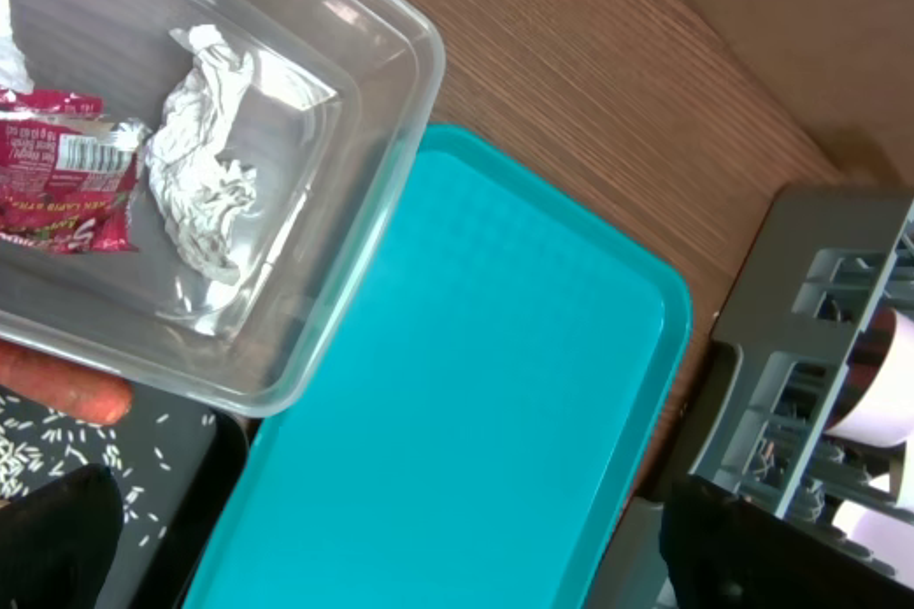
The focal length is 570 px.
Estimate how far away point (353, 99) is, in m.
0.332
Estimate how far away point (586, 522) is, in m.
0.457
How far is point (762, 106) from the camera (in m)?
0.497
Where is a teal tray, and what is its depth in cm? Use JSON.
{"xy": [432, 492], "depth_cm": 39.3}
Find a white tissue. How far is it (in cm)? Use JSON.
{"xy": [202, 186], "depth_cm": 28.3}
